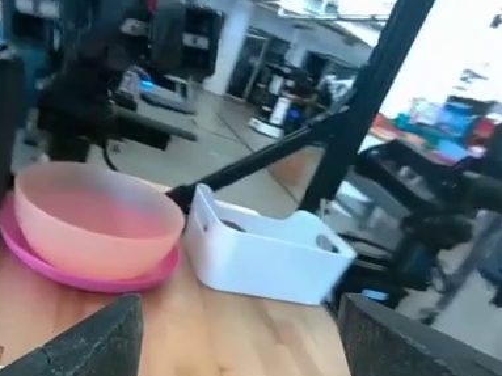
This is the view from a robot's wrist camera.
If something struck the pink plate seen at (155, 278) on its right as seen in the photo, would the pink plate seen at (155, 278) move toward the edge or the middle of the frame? The edge.
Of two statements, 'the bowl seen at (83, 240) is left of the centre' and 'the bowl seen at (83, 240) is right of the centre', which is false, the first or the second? The second.
